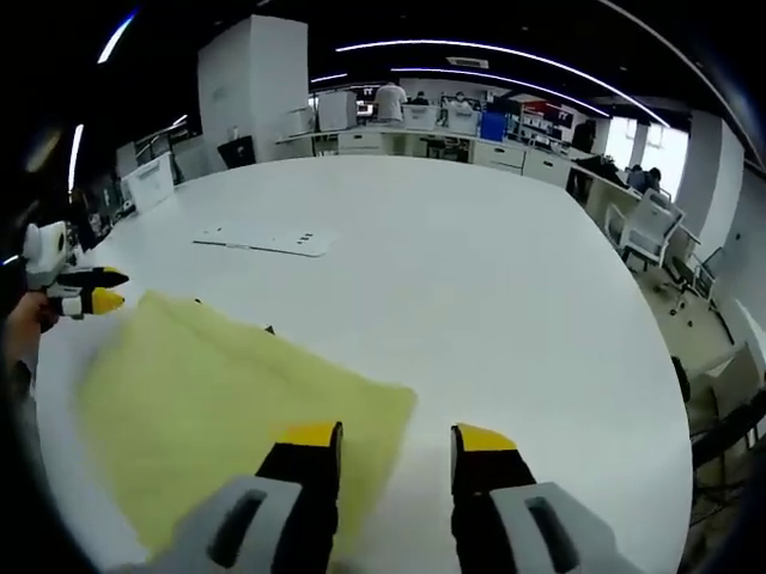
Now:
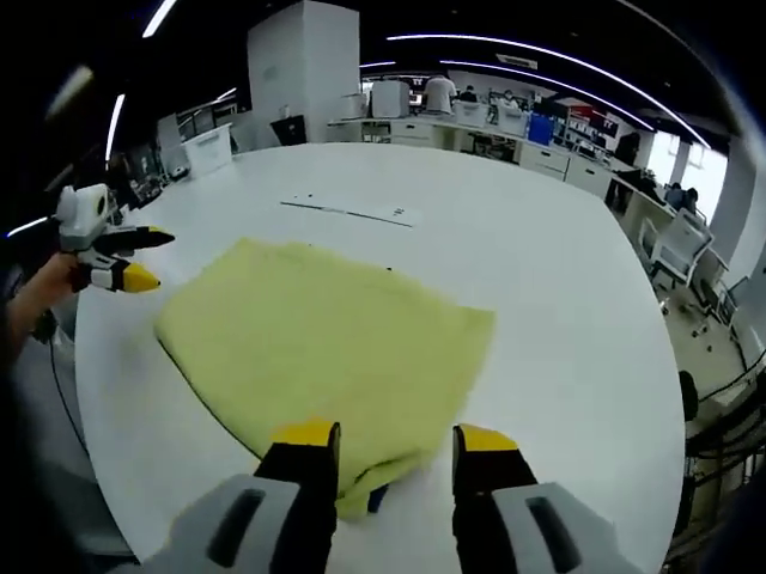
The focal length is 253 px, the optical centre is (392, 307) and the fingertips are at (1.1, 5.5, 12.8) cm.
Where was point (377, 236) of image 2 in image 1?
[279, 272]
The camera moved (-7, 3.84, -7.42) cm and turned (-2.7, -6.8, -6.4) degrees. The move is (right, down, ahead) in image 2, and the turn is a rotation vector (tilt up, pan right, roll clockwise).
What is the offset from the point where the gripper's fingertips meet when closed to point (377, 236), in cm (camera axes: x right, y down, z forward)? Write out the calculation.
In image 1: (279, 272)
Lens distortion: too large to triangulate
Depth by eye ≈ 34.2 cm
Right of the camera ≈ -2.1 cm
Down from the camera ≈ -9.9 cm
From the fingertips = (right, down, depth) − fingertips = (-2.1, -9.9, 34.2) − (1.1, 5.5, 12.8) = (-3.2, -15.4, 21.4) cm
Between the fingers? no
